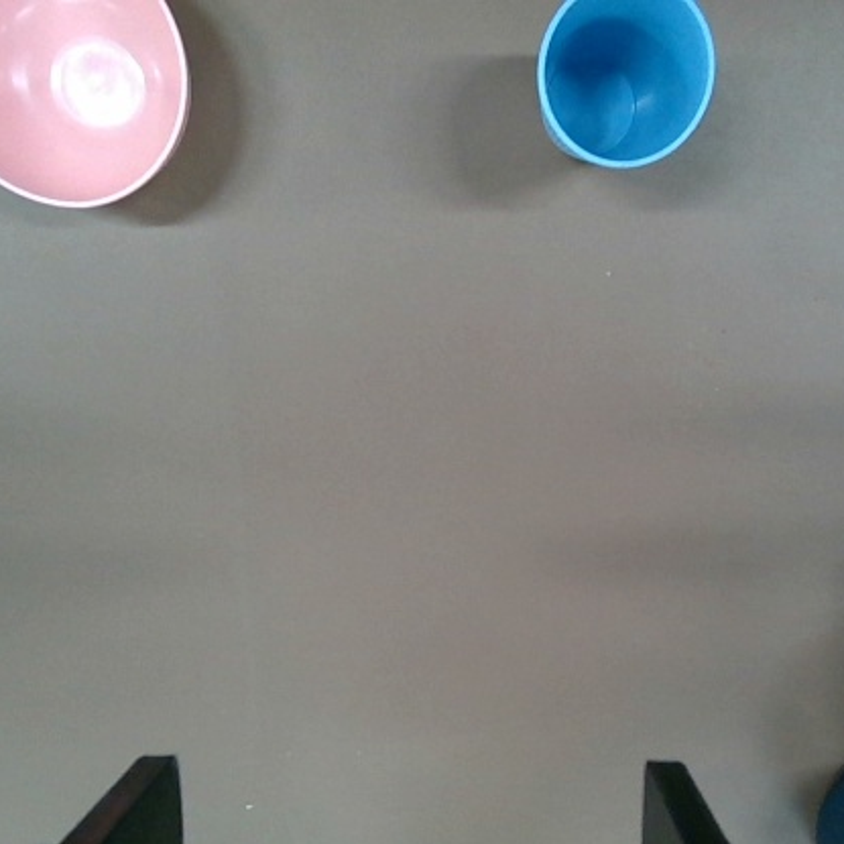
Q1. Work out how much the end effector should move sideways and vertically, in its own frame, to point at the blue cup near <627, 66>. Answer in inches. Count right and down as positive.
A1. [+4.0, -10.5]

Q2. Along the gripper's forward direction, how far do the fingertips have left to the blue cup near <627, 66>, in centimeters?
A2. 31.3

